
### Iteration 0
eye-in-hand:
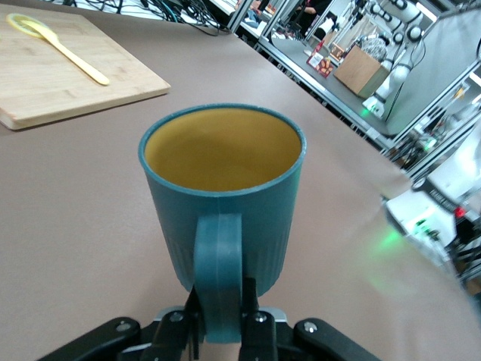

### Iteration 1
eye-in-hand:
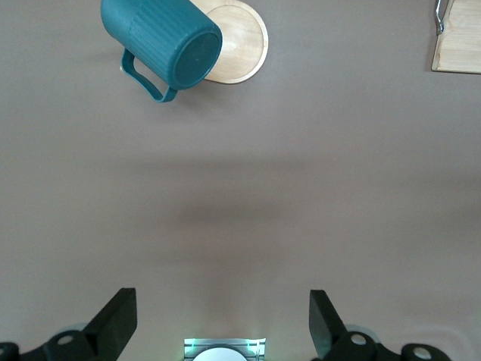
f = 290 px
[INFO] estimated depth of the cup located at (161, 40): 265 mm
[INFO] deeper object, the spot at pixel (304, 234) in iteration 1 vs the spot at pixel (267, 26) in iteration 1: the spot at pixel (304, 234) in iteration 1
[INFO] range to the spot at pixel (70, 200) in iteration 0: 305 mm
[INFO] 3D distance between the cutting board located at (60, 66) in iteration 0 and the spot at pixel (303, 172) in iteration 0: 522 mm
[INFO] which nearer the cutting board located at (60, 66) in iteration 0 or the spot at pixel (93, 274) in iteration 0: the spot at pixel (93, 274) in iteration 0
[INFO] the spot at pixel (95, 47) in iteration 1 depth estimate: 510 mm
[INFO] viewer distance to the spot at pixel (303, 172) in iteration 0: 709 mm
